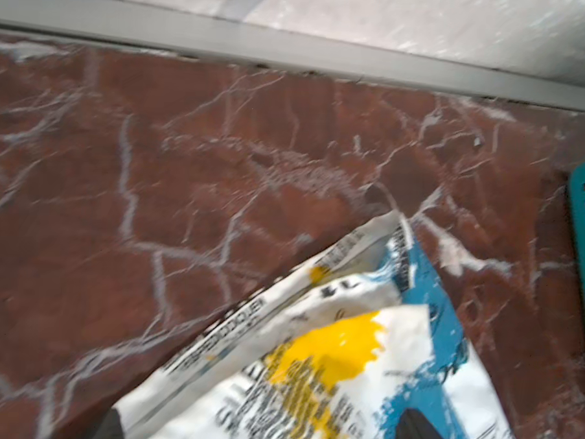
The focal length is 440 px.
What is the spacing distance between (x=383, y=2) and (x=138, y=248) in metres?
0.192

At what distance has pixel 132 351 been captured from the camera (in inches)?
7.30

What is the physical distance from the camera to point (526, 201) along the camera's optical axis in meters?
0.324

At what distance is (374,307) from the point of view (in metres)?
0.224

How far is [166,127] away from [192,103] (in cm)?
1.8

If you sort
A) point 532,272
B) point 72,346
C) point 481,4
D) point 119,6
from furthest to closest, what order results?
point 532,272 > point 481,4 > point 119,6 > point 72,346

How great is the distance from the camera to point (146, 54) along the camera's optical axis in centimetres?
20.2

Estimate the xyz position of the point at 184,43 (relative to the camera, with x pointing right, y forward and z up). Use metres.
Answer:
(-0.060, 0.232, 0.091)

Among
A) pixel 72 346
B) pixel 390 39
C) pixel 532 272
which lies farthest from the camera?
pixel 532 272

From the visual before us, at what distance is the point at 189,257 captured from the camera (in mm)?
202

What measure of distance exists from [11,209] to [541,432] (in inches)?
12.91

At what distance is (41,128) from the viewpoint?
17.7cm

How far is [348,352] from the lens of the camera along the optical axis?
0.215 meters

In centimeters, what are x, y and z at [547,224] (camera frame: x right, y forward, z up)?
(18.5, 33.2, -0.2)

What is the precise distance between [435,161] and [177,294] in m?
0.181

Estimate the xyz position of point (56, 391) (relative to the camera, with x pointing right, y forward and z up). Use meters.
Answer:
(-0.093, 0.170, -0.063)

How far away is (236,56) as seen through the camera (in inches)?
9.71

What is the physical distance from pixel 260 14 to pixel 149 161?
11.1 cm

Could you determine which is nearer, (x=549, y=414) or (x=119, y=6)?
(x=119, y=6)

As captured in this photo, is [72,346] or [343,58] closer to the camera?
[72,346]

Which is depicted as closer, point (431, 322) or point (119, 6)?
point (119, 6)

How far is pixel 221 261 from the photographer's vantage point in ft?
0.685

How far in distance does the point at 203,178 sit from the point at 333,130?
8.3cm
